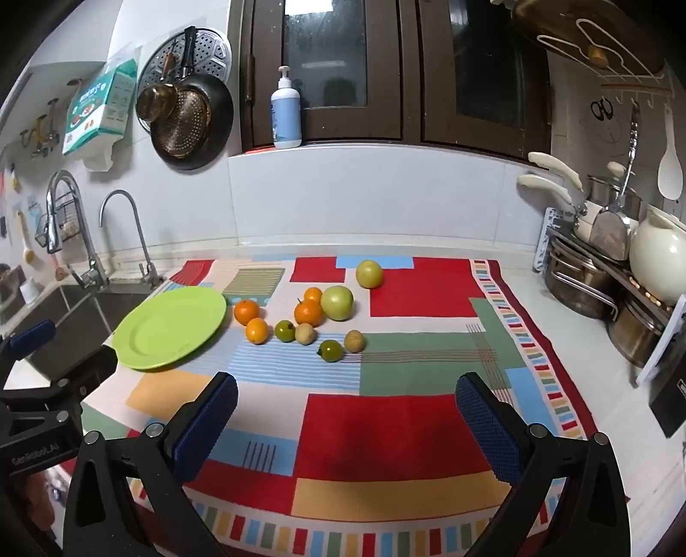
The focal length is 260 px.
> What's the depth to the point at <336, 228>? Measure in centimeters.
54.7
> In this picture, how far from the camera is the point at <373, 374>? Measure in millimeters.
300
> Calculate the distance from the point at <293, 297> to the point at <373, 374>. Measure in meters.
0.213
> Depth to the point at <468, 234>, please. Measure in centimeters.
53.2
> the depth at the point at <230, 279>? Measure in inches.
20.1
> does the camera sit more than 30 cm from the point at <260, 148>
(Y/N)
Y
